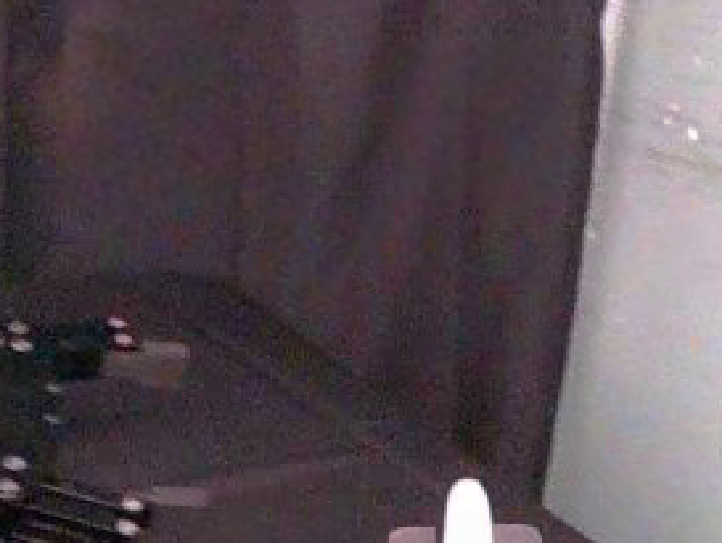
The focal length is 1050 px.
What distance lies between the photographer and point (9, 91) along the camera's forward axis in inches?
30.38

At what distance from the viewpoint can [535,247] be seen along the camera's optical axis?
91.0 centimetres

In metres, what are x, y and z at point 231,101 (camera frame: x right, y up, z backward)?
(-0.105, 0.139, -0.843)

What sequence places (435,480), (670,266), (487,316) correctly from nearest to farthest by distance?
(435,480) → (670,266) → (487,316)

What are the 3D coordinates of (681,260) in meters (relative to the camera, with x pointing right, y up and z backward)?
(0.267, 0.010, -0.864)

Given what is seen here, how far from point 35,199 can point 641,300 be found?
51.0cm

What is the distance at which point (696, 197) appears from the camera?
2.767 feet

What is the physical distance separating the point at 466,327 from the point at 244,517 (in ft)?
1.386

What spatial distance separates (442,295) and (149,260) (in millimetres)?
263

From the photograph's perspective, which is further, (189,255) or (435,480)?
(189,255)

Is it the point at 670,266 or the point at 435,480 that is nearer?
the point at 435,480

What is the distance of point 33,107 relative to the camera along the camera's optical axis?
78.5 centimetres

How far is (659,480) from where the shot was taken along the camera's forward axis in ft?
2.995

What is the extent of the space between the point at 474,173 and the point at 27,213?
37.3 centimetres

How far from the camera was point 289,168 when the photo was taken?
2.883 feet

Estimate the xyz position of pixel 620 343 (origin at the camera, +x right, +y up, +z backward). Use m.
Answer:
(0.231, -0.062, -0.929)

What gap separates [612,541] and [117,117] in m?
0.575

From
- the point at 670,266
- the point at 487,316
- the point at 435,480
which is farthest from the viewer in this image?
the point at 487,316

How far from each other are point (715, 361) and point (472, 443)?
23.8 cm

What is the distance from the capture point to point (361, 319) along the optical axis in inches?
37.24

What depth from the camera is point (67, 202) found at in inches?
32.57

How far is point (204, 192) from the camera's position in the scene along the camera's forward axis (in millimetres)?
868
